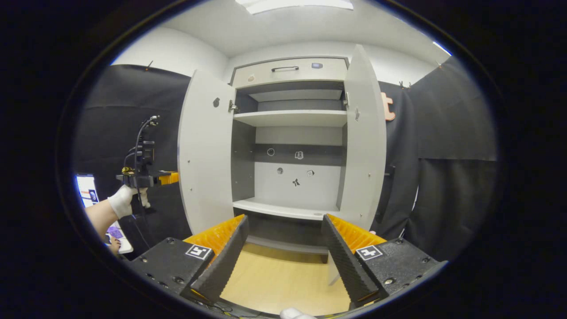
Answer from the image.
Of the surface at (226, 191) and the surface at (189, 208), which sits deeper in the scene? the surface at (226, 191)
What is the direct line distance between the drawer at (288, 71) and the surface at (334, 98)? 31.2 centimetres
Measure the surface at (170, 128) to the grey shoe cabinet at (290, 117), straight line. 89.6 centimetres
